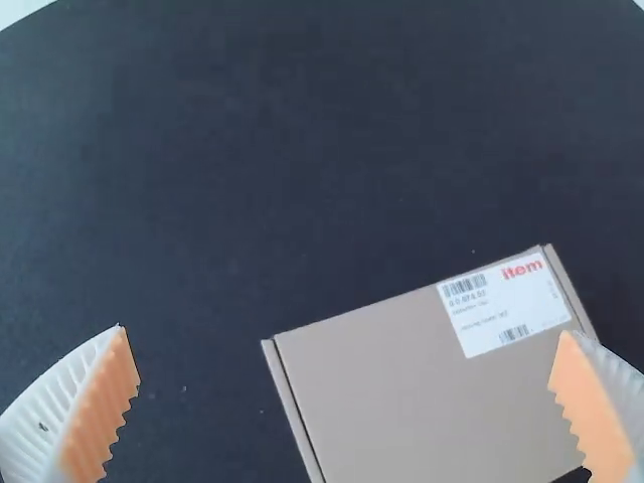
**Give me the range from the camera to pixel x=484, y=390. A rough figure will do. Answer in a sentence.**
From the viewpoint of this photo, pixel x=484, y=390 is 271 mm away.

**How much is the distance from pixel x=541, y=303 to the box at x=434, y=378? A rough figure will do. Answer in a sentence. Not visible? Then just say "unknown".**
The estimated distance from the box at x=434, y=378 to pixel x=541, y=303 is 76 mm.

